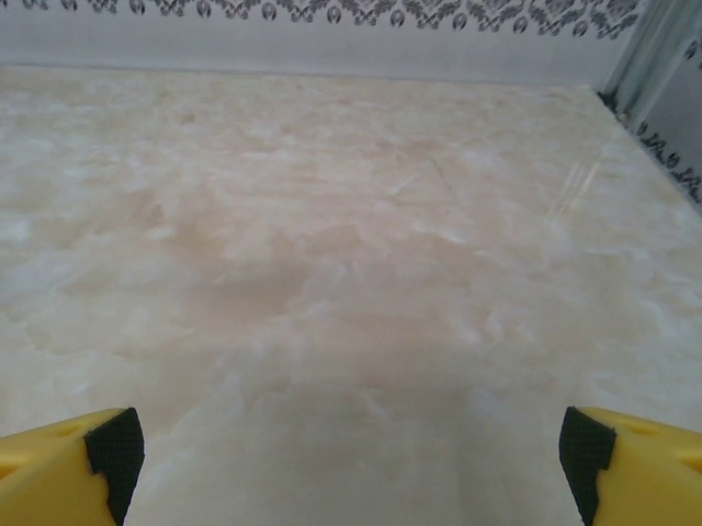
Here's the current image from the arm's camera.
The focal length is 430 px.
Question: Which is closer to the camera if you compare pixel (119, 161) and pixel (148, 110)?
Answer: Pixel (119, 161) is closer to the camera.

Question: Determine the distance from pixel (148, 110) to pixel (547, 225).
Answer: It's about 12.4 in.

Question: i need the depth for pixel (558, 151)
Answer: Its depth is about 13.5 in.

Question: Tell me how much more distant pixel (282, 55) is than pixel (269, 470).
Answer: 9.8 in farther.

Question: Which lies at a shorter distance from the camera: pixel (221, 46) or pixel (547, 225)?
Answer: Pixel (547, 225) is nearer.

